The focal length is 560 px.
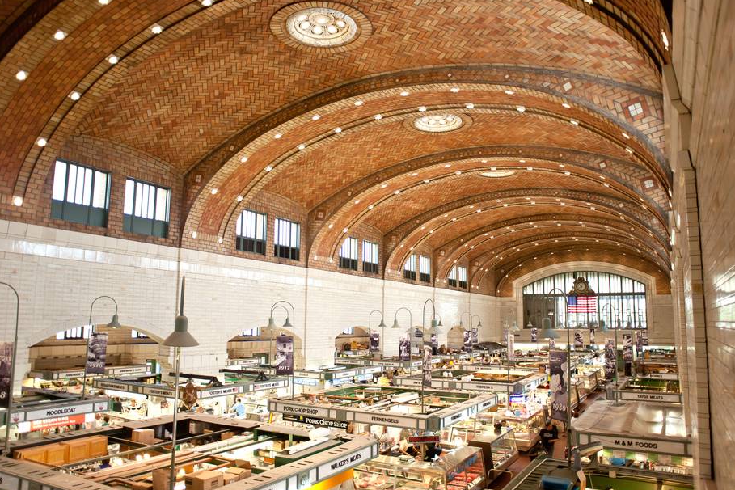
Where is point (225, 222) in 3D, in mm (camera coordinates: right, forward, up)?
(-5423, 21177, 846)

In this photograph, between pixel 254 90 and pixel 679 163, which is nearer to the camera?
pixel 679 163

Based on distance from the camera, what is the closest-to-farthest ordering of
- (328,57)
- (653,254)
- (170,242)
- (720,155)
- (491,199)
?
(720,155) → (328,57) → (170,242) → (491,199) → (653,254)

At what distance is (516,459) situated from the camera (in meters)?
14.8

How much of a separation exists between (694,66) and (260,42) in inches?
436

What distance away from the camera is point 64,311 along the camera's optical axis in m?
15.5

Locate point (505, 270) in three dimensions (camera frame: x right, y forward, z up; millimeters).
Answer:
(13449, 54612, -2483)

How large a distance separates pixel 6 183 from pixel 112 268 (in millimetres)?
3953

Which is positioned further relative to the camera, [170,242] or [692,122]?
[170,242]

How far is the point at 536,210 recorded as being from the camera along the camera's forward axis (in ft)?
119

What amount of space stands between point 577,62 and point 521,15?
6.57ft

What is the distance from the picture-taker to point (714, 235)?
12.9 feet

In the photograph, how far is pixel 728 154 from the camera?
9.32ft

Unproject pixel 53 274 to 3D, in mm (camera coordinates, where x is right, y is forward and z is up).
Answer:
(-8736, 15383, -822)

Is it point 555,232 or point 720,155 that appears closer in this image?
point 720,155

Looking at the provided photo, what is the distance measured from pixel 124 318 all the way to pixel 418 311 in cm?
2248

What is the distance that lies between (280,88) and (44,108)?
6065 millimetres

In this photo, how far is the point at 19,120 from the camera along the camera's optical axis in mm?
13094

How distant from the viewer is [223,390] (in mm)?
13457

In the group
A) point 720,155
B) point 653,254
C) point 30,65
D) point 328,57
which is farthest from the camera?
point 653,254

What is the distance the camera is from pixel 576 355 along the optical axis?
2965 centimetres

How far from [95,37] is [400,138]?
12147 millimetres

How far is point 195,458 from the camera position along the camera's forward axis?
244 inches
